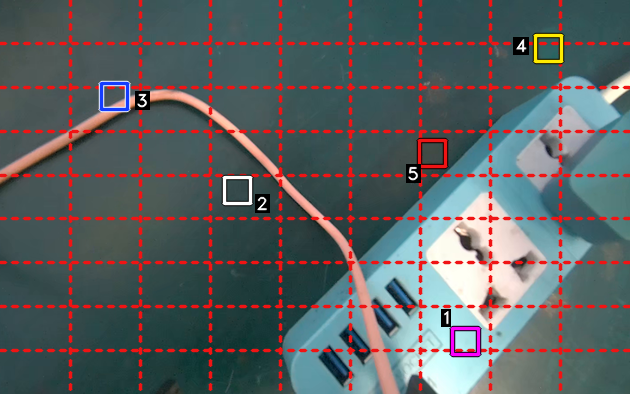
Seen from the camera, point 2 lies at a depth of 5.0 inches.
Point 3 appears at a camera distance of 5.0 inches.
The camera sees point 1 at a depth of 3.9 inches.
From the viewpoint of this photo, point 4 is 6.4 inches away.
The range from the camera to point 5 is 5.7 inches.
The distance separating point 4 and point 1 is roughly 5.7 inches.
